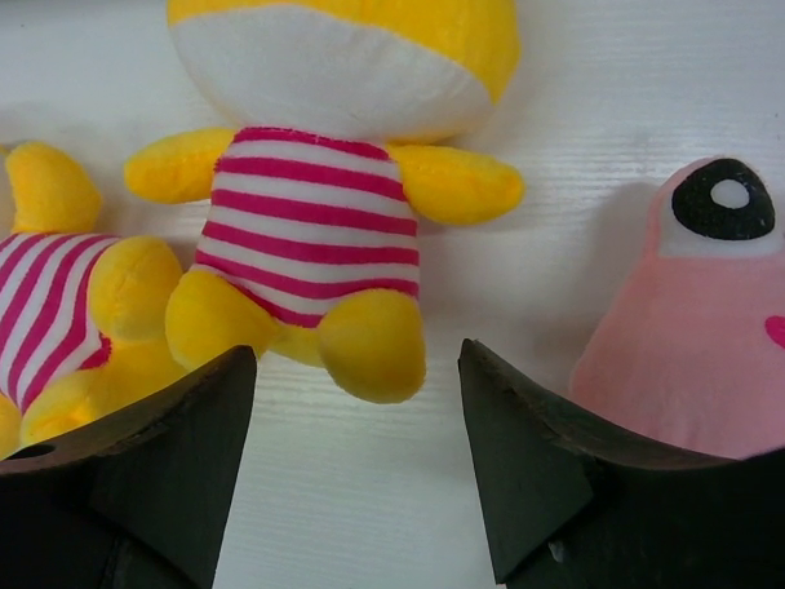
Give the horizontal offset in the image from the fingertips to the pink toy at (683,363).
8.6 centimeters to the right
